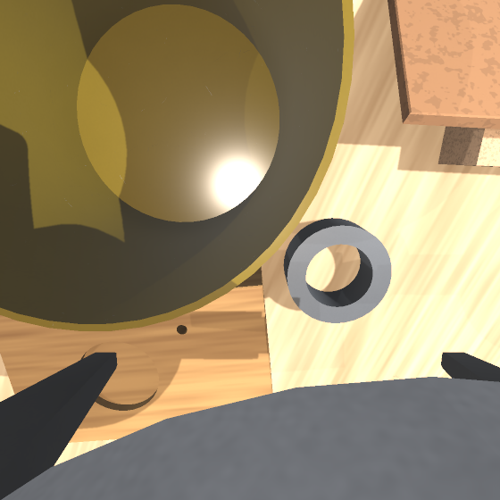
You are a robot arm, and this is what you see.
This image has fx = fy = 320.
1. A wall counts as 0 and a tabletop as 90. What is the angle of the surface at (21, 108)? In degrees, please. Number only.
2
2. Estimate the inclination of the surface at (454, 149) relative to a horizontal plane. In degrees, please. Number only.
90
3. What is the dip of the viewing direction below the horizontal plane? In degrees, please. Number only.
74
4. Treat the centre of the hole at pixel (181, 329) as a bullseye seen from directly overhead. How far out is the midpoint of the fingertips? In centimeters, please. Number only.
3.7
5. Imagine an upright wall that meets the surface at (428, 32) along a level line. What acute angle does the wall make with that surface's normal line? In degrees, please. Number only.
34
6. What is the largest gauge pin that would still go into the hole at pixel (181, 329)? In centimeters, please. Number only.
0.4
